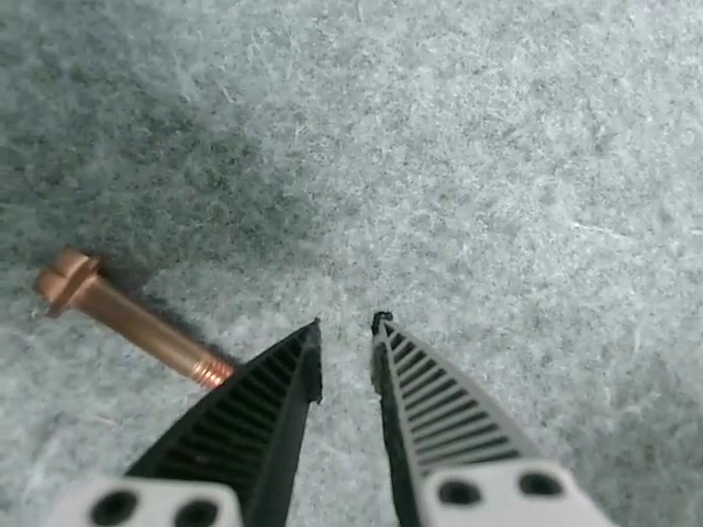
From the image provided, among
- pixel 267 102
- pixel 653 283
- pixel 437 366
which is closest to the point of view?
pixel 437 366

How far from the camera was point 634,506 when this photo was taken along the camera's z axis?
18.7 centimetres

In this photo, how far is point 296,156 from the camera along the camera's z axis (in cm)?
15.8

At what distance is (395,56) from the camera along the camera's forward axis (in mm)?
173

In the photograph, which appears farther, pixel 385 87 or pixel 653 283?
pixel 653 283

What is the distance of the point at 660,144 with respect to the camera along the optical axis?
0.690 feet

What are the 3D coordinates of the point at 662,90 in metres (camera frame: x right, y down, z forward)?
(0.134, -0.074, 0.214)

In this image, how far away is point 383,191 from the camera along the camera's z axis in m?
0.17

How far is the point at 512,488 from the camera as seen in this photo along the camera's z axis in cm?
7.1

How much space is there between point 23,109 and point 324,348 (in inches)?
4.26

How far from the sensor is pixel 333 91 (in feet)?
0.54

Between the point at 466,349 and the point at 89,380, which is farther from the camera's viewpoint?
the point at 466,349

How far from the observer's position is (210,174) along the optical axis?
149 millimetres

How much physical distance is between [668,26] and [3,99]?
25.8 cm

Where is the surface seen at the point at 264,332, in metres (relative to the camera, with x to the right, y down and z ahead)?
(-0.027, 0.021, 0.150)

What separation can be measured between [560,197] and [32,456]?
190 millimetres

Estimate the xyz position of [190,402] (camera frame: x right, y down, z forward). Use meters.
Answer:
(-0.046, 0.040, 0.143)

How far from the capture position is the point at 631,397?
0.628 ft

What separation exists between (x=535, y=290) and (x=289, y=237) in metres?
0.09

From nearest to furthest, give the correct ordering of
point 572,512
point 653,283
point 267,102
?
point 572,512
point 267,102
point 653,283

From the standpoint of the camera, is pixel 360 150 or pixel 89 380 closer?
pixel 89 380

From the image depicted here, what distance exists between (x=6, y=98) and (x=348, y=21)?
10.5 centimetres

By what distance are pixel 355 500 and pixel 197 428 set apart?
8.2 cm
